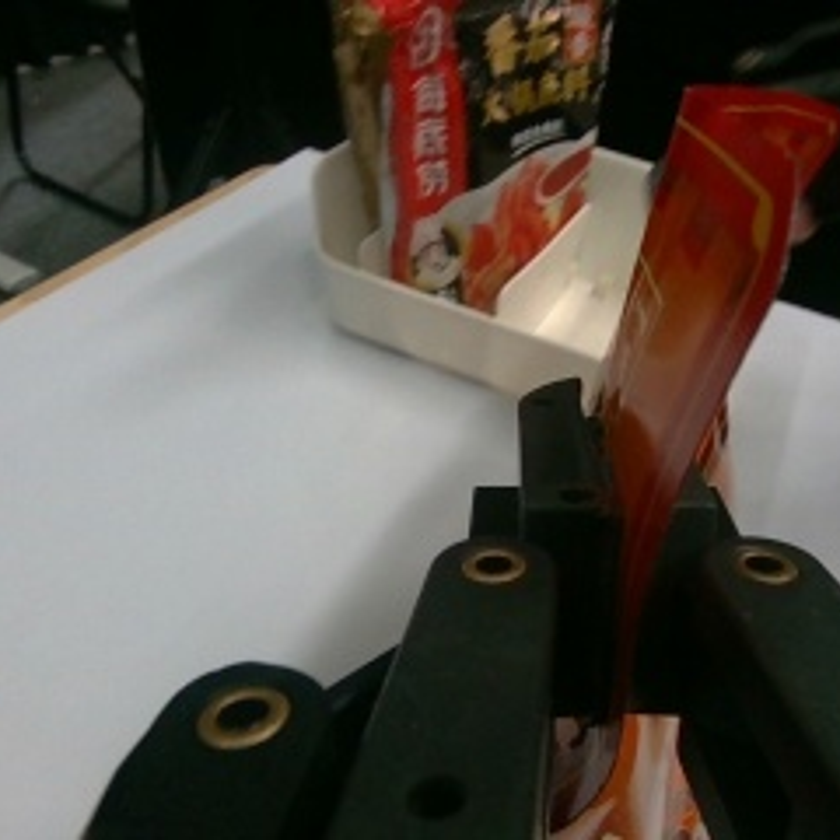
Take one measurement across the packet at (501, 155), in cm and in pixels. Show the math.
True span ~ 12.7 cm
Endpoints: (358, 155), (589, 155)
Span in the image = 589 - 358 = 231 px
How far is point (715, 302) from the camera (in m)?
0.070
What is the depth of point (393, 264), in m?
0.397
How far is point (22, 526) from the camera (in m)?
0.312
